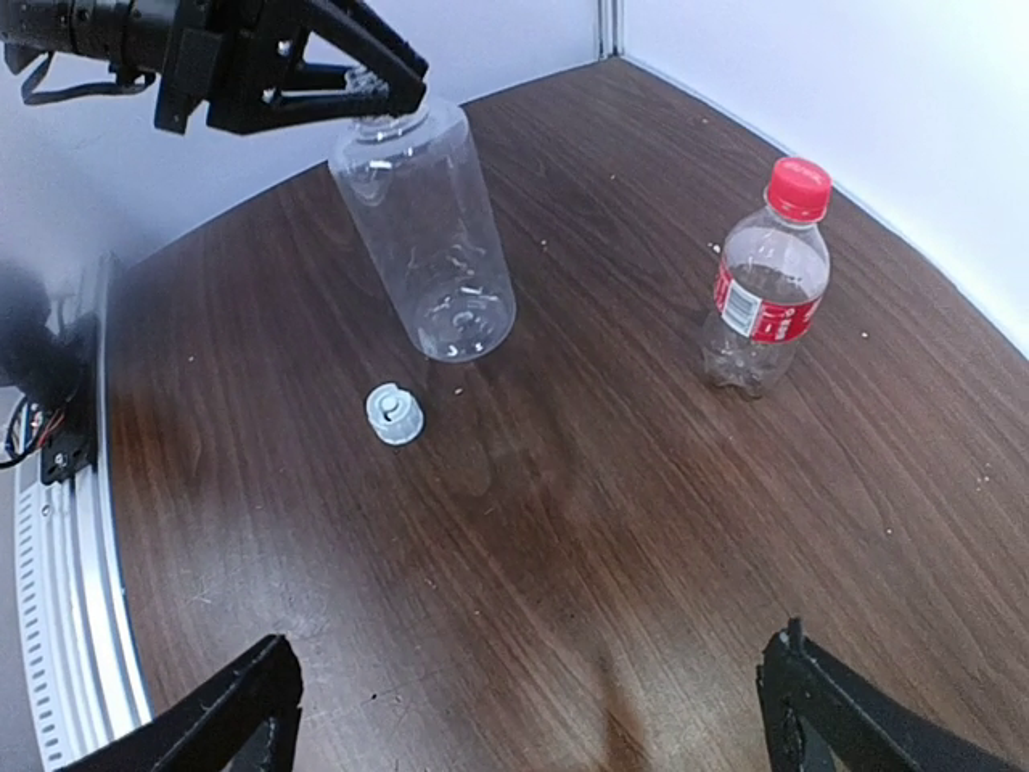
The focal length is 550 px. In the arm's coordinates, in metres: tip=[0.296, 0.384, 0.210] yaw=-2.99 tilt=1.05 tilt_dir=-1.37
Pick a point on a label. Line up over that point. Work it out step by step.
Label: at (759, 320)
Going straight down, the gripper lands at: (565, 708)
Offset right in the image ≈ 0.114 m
Offset up in the image ≈ 0.175 m
Image right, in the arm's axes = (cos(yaw), sin(yaw)) = (cos(-2.99), sin(-2.99)) = (-0.989, -0.151)
Image up, in the arm's axes = (-sin(yaw), cos(yaw)) = (0.151, -0.989)
Move = offset right × image right + offset up × image up = 0.114 × (-0.989, -0.151) + 0.175 × (0.151, -0.989) = (-0.086, -0.190) m
Target = tip + move = (0.296, 0.384) + (-0.086, -0.190) = (0.210, 0.194) m
Distance to move = √((-0.086)² + (-0.190)²) = 0.209 m
Lined up before the move (within 0.02 m)? 0.209 ≥ 0.02, so no
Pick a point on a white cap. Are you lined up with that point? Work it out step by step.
White cap: at (394, 414)
Going straight down, the gripper lands at: (565, 708)
Offset right in the image ≈ -0.099 m
Offset up in the image ≈ 0.171 m
Image right, in the arm's axes = (cos(yaw), sin(yaw)) = (cos(-2.99), sin(-2.99)) = (-0.989, -0.151)
Image up, in the arm's axes = (-sin(yaw), cos(yaw)) = (0.151, -0.989)
Move = offset right × image right + offset up × image up = -0.099 × (-0.989, -0.151) + 0.171 × (0.151, -0.989) = (0.124, -0.154) m
Target = tip + move = (0.296, 0.384) + (0.124, -0.154) = (0.420, 0.230) m
Distance to move = √(0.124² + (-0.154)²) = 0.198 m
Lined up (within 0.02 m)? 0.198 ≥ 0.02, so no
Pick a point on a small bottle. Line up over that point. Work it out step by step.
Small bottle: at (774, 272)
Going straight down, the gripper lands at: (565, 708)
Offset right in the image ≈ 0.118 m
Offset up in the image ≈ 0.181 m
Image right, in the arm's axes = (cos(yaw), sin(yaw)) = (cos(-2.99), sin(-2.99)) = (-0.989, -0.151)
Image up, in the arm's axes = (-sin(yaw), cos(yaw)) = (0.151, -0.989)
Move = offset right × image right + offset up × image up = 0.118 × (-0.989, -0.151) + 0.181 × (0.151, -0.989) = (-0.089, -0.197) m
Target = tip + move = (0.296, 0.384) + (-0.089, -0.197) = (0.207, 0.187) m
Distance to move = √((-0.089)² + (-0.197)²) = 0.216 m
Lined up before the move (within 0.02 m)? 0.216 ≥ 0.02, so no
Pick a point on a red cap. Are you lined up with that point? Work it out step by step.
Red cap: at (798, 193)
Going straight down, the gripper lands at: (565, 708)
Offset right in the image ≈ 0.123 m
Offset up in the image ≈ 0.187 m
Image right, in the arm's axes = (cos(yaw), sin(yaw)) = (cos(-2.99), sin(-2.99)) = (-0.989, -0.151)
Image up, in the arm's axes = (-sin(yaw), cos(yaw)) = (0.151, -0.989)
Move = offset right × image right + offset up × image up = 0.123 × (-0.989, -0.151) + 0.187 × (0.151, -0.989) = (-0.093, -0.204) m
Target = tip + move = (0.296, 0.384) + (-0.093, -0.204) = (0.203, 0.180) m
Distance to move = √((-0.093)² + (-0.204)²) = 0.224 m
Lined up (within 0.02 m)? 0.224 ≥ 0.02, so no
